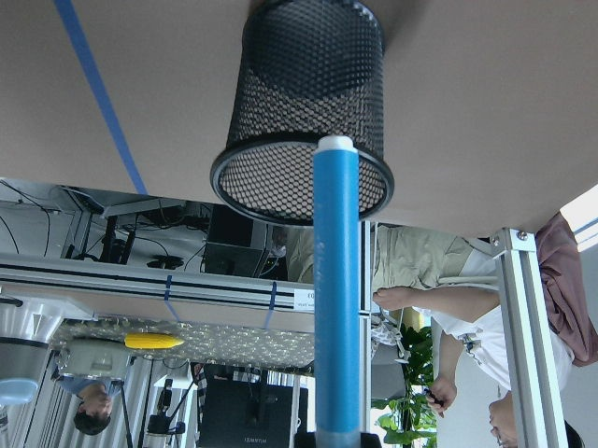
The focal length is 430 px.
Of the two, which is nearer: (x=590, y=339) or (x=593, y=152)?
(x=593, y=152)

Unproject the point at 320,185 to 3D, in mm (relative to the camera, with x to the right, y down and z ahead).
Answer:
(7, -11, 131)

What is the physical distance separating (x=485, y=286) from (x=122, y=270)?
1.059m

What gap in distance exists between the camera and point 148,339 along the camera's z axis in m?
1.384

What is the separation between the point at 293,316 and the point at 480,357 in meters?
0.760

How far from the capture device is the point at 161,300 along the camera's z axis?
3.302 feet

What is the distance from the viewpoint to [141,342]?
1381 millimetres

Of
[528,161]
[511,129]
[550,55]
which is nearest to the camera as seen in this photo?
[550,55]

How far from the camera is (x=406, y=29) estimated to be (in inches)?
9.52

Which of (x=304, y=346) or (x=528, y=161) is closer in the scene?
(x=528, y=161)

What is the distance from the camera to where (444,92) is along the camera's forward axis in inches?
11.23

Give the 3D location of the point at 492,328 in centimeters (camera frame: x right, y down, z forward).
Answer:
(60.7, 33.1, 134.9)

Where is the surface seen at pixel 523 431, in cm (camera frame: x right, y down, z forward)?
(21.3, 19.9, 40.7)

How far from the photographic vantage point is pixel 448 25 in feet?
0.779

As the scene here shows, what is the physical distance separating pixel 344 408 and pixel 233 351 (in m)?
1.668

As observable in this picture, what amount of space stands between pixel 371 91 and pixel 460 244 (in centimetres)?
123.7

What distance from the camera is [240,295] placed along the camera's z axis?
40.31 inches

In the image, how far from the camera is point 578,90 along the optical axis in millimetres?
275

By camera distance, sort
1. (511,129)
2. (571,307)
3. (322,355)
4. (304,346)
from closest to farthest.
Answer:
(322,355) < (511,129) < (571,307) < (304,346)

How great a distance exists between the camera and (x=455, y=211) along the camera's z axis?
1.436 ft

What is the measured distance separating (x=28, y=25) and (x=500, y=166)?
35.3 centimetres

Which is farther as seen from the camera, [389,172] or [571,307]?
[571,307]
